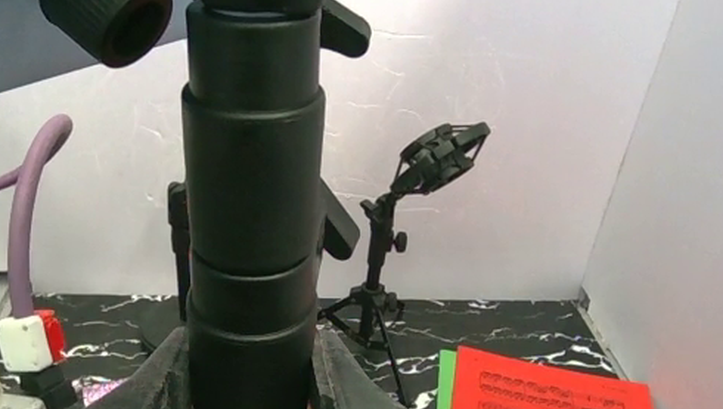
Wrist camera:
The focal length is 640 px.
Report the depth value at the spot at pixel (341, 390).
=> About 10 centimetres
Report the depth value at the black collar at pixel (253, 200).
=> About 10 centimetres
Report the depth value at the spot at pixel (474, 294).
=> About 88 centimetres
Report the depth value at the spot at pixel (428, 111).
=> About 75 centimetres
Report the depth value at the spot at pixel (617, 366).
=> About 77 centimetres
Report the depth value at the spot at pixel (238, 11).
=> About 9 centimetres
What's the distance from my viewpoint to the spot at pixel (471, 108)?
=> About 75 centimetres
